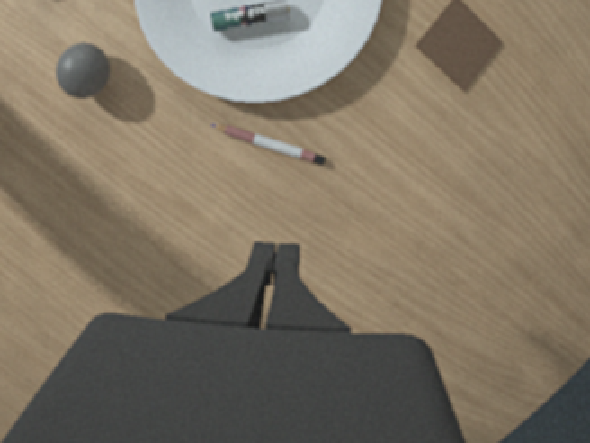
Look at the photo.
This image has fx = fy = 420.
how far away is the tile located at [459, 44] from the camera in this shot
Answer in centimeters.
34.3 centimeters
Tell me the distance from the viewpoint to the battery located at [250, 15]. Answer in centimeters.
31.6 centimeters
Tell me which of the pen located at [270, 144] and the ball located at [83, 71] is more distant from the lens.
the pen
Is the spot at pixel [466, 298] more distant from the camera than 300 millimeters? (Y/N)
Y
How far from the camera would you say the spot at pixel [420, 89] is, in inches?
14.3 inches
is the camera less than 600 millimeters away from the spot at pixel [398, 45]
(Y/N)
Y
